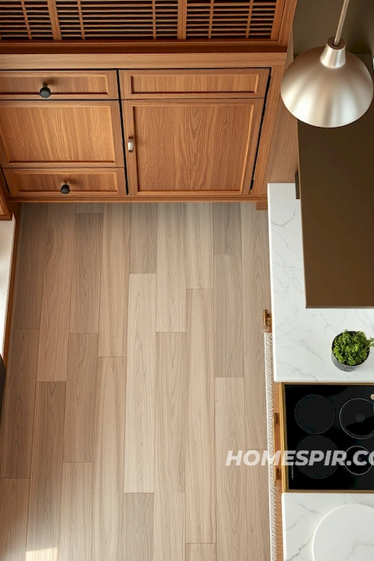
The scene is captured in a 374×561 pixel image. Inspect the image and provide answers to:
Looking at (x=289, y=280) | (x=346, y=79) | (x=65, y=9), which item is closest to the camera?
(x=346, y=79)

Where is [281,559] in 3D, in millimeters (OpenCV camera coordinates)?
(362, 1071, 2669)

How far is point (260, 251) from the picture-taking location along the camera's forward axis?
3367 mm

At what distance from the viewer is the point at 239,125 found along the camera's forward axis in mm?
2869

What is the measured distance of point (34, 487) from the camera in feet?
9.56

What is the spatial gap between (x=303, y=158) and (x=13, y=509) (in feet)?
6.15

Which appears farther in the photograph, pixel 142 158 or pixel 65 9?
pixel 142 158

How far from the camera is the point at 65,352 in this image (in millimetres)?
3161

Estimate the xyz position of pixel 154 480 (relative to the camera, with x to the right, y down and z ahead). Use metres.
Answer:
(-0.14, 0.84, 2.93)

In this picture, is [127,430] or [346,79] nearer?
[346,79]

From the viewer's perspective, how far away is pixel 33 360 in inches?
124

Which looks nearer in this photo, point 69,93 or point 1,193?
point 69,93

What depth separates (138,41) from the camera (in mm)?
2433

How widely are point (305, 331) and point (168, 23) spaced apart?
49.5 inches

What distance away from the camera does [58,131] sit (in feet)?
9.39

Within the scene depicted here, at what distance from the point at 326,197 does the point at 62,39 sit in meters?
1.13

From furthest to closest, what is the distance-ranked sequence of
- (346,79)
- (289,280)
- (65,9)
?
(289,280) → (65,9) → (346,79)

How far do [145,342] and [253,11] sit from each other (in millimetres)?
1513

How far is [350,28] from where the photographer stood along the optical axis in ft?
6.76

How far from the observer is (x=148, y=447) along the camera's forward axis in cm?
299

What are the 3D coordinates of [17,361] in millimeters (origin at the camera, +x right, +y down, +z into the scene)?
(-768, 367, 3139)

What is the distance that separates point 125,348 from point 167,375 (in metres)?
0.23

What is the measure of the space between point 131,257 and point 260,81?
1122 millimetres
